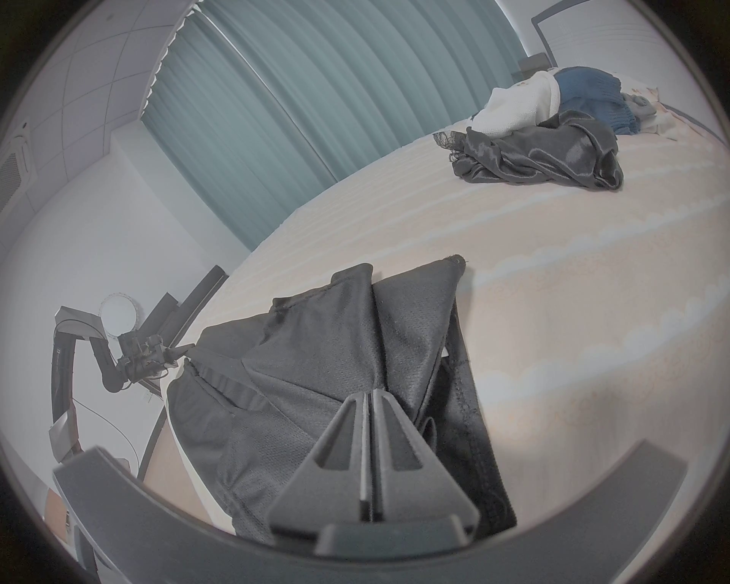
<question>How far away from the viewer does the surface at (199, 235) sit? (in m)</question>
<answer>1.818 m.</answer>
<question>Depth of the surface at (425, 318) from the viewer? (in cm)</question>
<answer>Depth: 10.9 cm.</answer>
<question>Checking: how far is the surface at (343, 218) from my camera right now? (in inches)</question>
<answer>Looks like 16.6 in.</answer>
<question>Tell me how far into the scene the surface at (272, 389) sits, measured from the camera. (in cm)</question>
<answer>About 13.7 cm from the camera.</answer>
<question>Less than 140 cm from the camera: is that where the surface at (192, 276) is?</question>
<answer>No</answer>
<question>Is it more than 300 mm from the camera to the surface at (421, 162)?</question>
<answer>Yes</answer>
